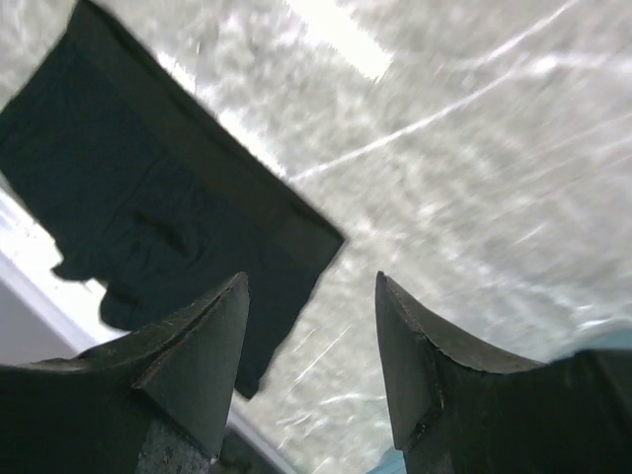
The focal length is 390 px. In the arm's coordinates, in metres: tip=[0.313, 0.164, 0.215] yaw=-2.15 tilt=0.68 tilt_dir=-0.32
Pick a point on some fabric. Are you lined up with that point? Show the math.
Fabric: at (156, 207)
Spot straight below the gripper: (366, 206)
Offset right in the picture ≈ -0.204 m
Offset up in the picture ≈ -0.007 m
Picture right, in the arm's axes = (cos(yaw), sin(yaw)) = (cos(-2.15), sin(-2.15)) = (-0.547, -0.837)
Picture up, in the arm's axes = (-sin(yaw), cos(yaw)) = (0.837, -0.547)
Move = offset right × picture right + offset up × picture up = -0.204 × (-0.547, -0.837) + (-0.007) × (0.837, -0.547) = (0.106, 0.175) m
Target = tip + move = (0.313, 0.164) + (0.106, 0.175) = (0.419, 0.339) m
Length of the move = √(0.106² + 0.175²) = 0.205 m
Lined up (within 0.02 m)? 0.205 ≥ 0.02, so no
